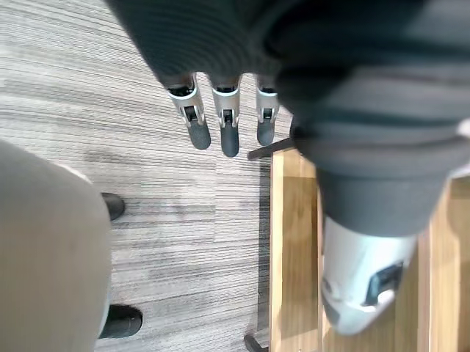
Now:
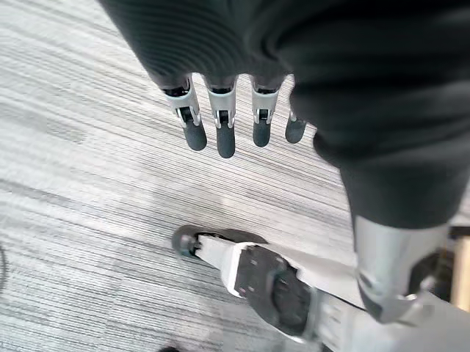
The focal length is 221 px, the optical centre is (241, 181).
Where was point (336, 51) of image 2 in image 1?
on the gripper
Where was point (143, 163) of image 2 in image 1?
out of view
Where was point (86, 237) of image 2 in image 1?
out of view
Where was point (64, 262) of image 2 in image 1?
out of view
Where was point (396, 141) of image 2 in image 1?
on the gripper
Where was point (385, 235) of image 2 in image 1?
on the gripper
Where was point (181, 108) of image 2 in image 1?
on the gripper
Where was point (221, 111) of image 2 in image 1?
on the gripper
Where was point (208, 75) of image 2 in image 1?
on the gripper
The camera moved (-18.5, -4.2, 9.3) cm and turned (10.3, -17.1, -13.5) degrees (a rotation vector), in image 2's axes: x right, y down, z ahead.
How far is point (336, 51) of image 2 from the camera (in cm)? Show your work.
Match in image 1: it moves with the camera, so can't triangulate
Depth ~ 4.7 cm
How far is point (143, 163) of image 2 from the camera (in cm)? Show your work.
Match in image 1: out of view, so can't triangulate
Depth ~ 46.5 cm
